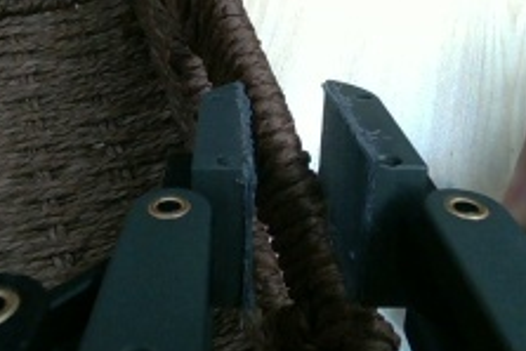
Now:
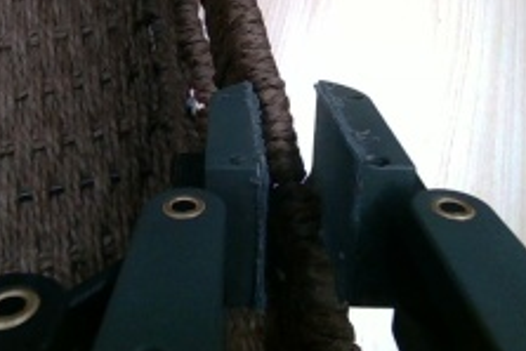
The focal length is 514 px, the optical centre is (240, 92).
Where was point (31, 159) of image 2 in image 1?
hidden
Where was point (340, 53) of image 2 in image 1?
hidden
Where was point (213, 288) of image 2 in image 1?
on the gripper
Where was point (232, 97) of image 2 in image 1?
on the gripper
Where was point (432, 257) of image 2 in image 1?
on the gripper
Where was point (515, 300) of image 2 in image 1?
on the gripper
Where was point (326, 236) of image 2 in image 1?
on the gripper
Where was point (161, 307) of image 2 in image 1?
on the gripper
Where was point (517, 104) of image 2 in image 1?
out of view
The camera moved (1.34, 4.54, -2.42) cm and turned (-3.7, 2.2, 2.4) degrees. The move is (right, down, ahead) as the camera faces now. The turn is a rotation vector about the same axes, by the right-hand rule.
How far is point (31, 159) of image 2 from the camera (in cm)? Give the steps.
Match in image 1: hidden, so can't triangulate
Estimated depth ~ 20.6 cm
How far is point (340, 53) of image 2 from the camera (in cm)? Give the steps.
Match in image 1: hidden, so can't triangulate
Estimated depth ~ 25.9 cm
